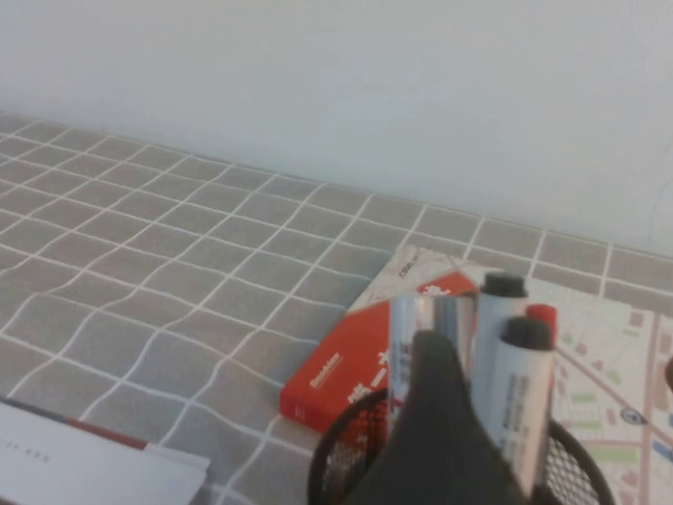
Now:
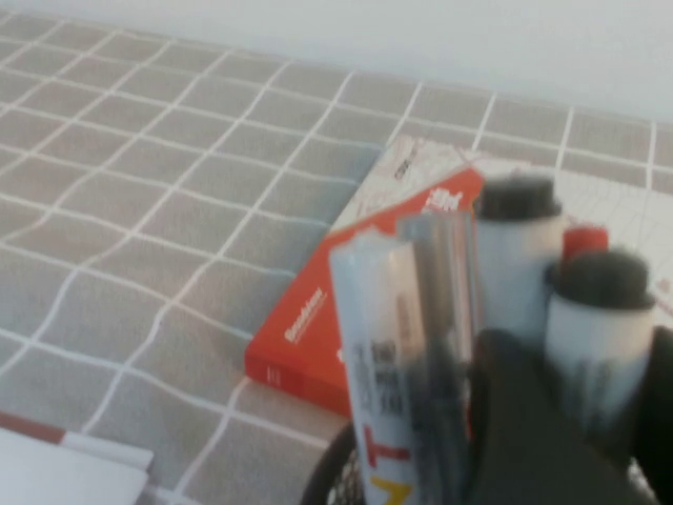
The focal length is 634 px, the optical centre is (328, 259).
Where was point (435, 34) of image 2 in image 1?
[438, 169]
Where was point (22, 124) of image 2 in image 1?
[115, 223]
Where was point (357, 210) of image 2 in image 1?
[368, 299]
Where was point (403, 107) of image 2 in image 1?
[411, 223]
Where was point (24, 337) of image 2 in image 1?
[117, 377]
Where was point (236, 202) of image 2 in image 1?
[276, 288]
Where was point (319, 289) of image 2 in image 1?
[337, 353]
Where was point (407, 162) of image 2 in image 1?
[409, 265]
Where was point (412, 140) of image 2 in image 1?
[415, 248]
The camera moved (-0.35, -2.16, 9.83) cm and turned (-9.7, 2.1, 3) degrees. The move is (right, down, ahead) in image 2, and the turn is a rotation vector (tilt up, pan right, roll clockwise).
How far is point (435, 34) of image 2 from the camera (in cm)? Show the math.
Match in image 1: (438, 169)
Lens distortion: small
Without the rotation = (438, 169) rotated by (9.7, -2.1, -3) degrees = (410, 51)
Parallax in x = 410 - 435 = -25 px
Pixels from centre = 410 - 328 = 82 px
Depth = (focal length * move right - pixels from centre * move ahead) / parallax = (634 * (-0.35) - 82 * 9.83) / (-25) = (-221.9 - 806.06) / (-25) = -1027.96 / (-25) = 41.1 cm
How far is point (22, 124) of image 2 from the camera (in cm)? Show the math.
Match in image 1: (115, 223)
Lens distortion: small
Without the rotation = (115, 223) rotated by (9.7, -2.1, -3) degrees = (79, 124)
Parallax in x = 79 - 22 = 57 px
Pixels from centre = 79 - 328 = -249 px
Depth = (focal length * move right - pixels from centre * move ahead) / parallax = (634 * (-0.35) - (-249) * 9.83) / 57 = (-221.9 - (-2447.67)) / 57 = 2225.77 / 57 = 39.0 cm
